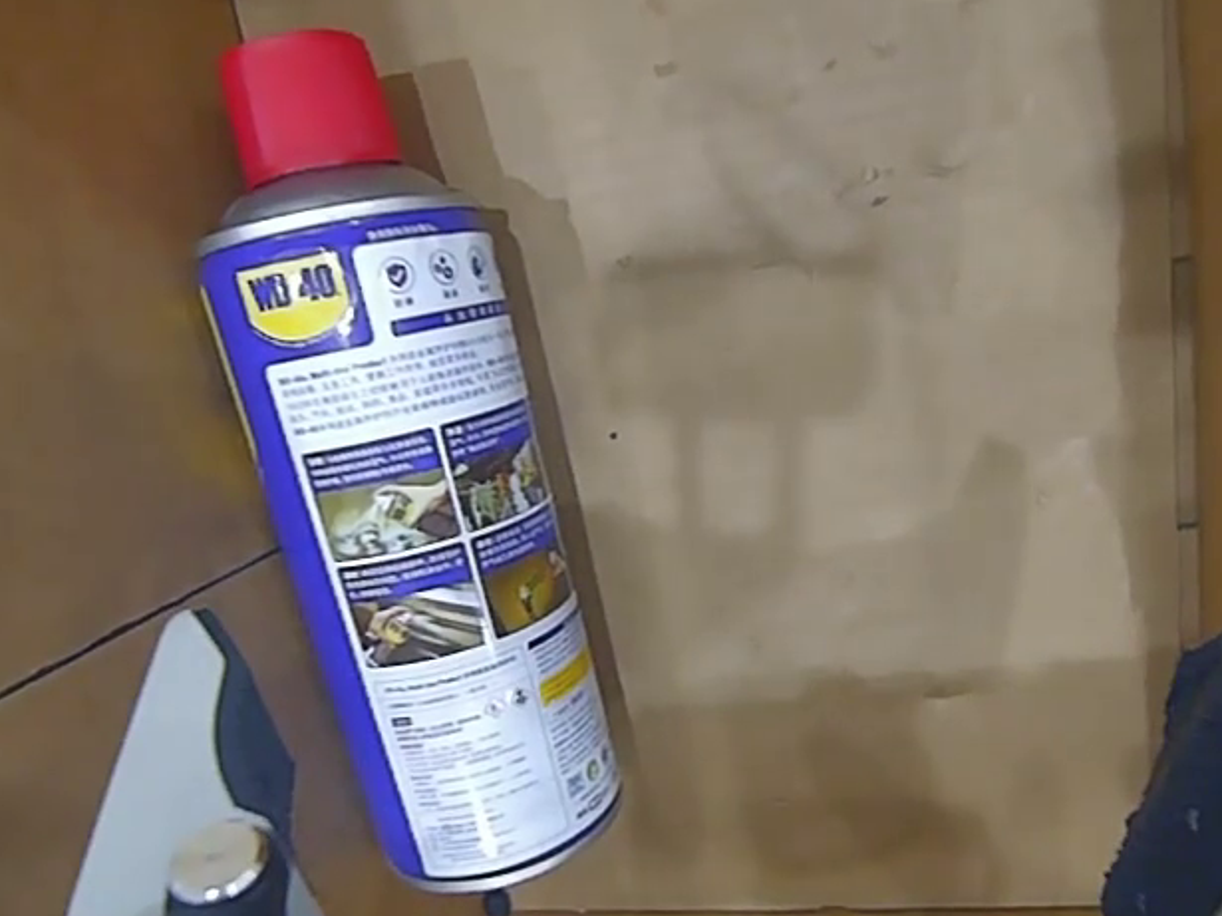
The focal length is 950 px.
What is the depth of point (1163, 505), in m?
0.231
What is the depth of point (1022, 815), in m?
0.265
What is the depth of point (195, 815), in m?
0.088
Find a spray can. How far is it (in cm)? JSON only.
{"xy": [352, 287], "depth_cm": 18.8}
